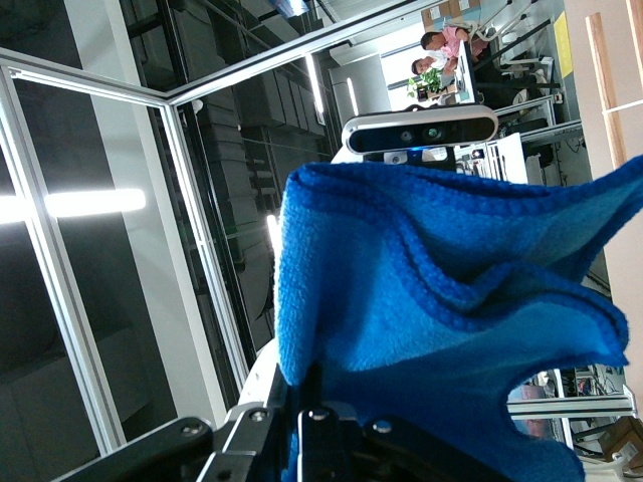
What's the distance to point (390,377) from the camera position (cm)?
14.7 centimetres.
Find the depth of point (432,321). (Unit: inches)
4.9 inches.
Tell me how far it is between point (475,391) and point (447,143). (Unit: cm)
18.8 centimetres.
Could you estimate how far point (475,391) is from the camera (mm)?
149 millimetres.
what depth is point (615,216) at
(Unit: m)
0.123 metres.
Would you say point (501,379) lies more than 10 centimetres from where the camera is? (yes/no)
Yes.
